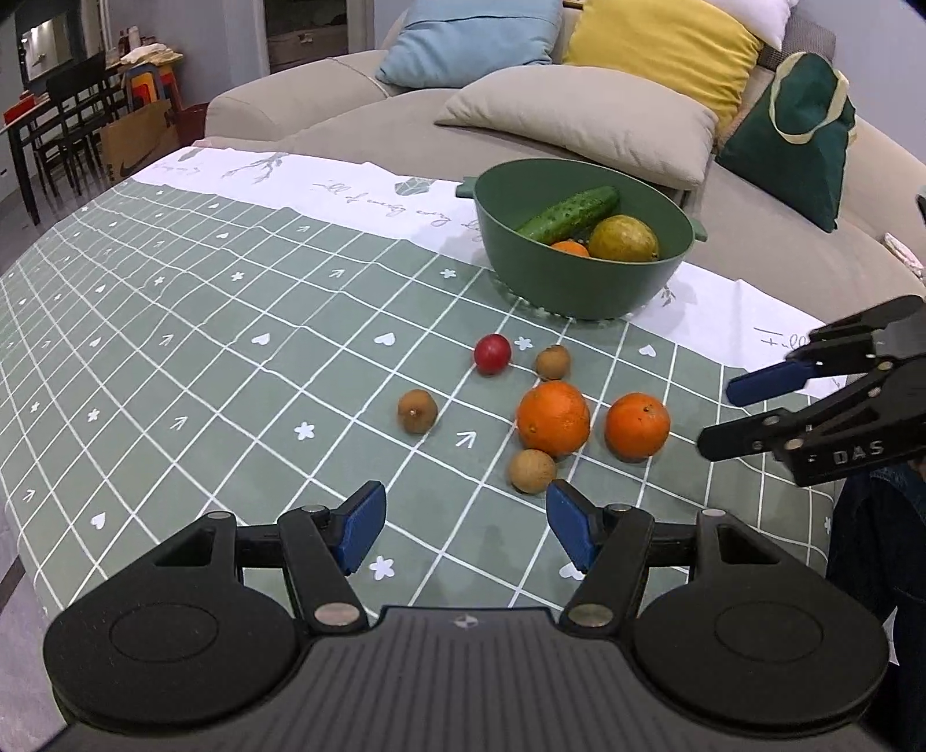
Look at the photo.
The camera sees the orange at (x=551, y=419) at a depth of 24.6 centimetres.
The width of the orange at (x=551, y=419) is 4.4 centimetres.
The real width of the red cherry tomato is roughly 2.6 centimetres.
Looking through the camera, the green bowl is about 30.0 centimetres away.
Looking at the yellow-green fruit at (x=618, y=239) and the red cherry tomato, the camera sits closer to the red cherry tomato.
